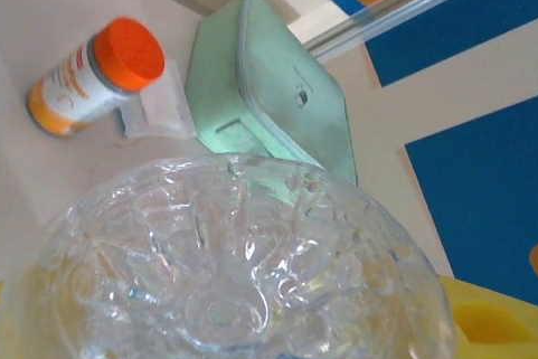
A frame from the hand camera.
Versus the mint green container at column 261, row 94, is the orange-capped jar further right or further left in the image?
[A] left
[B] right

[A]

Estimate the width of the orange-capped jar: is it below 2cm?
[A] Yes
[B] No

[B]

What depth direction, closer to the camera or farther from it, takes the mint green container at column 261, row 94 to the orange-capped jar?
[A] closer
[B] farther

[A]

